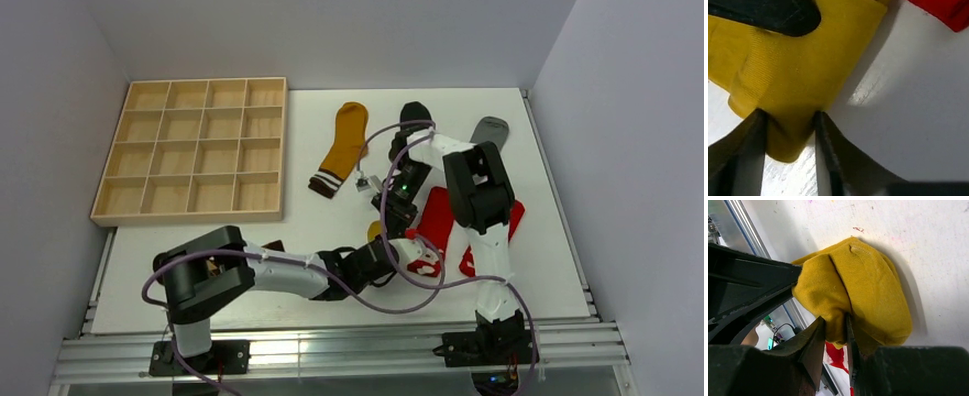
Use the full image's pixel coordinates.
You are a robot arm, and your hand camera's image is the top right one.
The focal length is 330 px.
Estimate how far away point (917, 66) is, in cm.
14.7
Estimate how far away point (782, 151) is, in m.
0.154
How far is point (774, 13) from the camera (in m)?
0.128
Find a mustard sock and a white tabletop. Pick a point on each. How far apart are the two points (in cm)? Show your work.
Mustard sock: at (788, 51), depth ≈ 14.0 cm
White tabletop: at (956, 128), depth ≈ 14.1 cm
Gap in the image plane ≈ 7.9 cm
Depth gap = 14.1 − 14.0 = 0.1 cm
Distance = √(gap in the image plane² + depth gap²) = √(7.9² + 0.1²) = 7.9 cm
